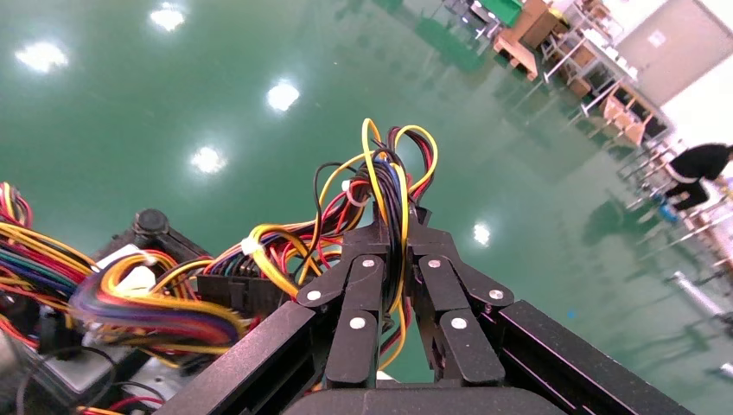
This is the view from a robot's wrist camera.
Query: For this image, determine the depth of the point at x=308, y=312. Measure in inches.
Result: 3.8 inches
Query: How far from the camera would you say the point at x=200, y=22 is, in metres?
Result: 2.180 metres
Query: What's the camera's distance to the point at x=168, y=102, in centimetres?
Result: 170.8 centimetres
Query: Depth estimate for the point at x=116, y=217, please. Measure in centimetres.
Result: 128.7 centimetres
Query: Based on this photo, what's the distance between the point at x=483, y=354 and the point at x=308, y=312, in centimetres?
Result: 4.4 centimetres
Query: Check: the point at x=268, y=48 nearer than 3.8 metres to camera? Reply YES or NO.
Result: YES
